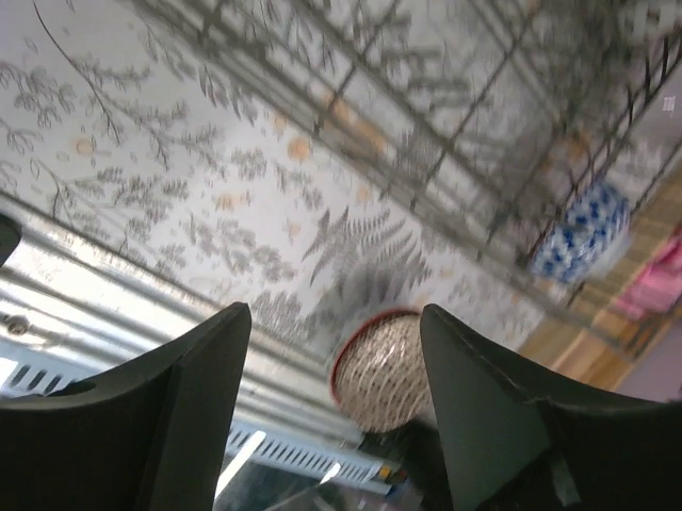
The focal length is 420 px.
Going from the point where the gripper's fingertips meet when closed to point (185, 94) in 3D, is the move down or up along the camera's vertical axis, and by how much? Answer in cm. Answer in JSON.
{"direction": "up", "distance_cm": 13.1}

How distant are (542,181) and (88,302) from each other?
468mm

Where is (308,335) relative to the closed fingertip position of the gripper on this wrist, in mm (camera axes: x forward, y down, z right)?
(261, 55, -30)

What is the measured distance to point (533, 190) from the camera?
1.553ft

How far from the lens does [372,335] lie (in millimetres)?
353

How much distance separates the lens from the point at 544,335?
0.593 m

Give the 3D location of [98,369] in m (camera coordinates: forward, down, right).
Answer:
(0.324, 0.086, -0.193)

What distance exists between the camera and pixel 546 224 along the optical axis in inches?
20.18

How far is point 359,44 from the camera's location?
1.029 feet

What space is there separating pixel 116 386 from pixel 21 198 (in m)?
0.247

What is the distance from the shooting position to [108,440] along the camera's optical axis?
6.2cm

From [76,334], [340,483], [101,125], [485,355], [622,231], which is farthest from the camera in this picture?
[340,483]

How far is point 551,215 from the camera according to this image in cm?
50.9

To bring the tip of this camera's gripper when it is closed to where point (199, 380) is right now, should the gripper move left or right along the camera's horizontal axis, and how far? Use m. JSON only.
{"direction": "left", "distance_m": 0.031}

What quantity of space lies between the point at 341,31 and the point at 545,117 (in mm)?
252

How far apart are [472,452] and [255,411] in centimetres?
36.0

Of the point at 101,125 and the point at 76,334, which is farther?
the point at 76,334

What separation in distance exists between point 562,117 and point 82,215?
0.464 m

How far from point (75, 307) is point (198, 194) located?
0.396ft

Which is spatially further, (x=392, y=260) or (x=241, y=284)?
(x=392, y=260)

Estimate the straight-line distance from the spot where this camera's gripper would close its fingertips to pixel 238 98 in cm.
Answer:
20.7

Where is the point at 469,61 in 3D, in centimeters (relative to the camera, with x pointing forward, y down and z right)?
(36.4, -17.8, 11.2)

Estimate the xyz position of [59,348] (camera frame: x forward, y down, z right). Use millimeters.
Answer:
(304, 65, -211)

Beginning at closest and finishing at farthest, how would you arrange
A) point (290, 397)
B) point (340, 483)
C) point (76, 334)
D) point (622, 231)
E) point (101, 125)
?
point (101, 125) → point (76, 334) → point (622, 231) → point (290, 397) → point (340, 483)

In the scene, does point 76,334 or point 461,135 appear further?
point 461,135

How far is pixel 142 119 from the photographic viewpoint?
0.269m

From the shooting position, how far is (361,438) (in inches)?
20.40
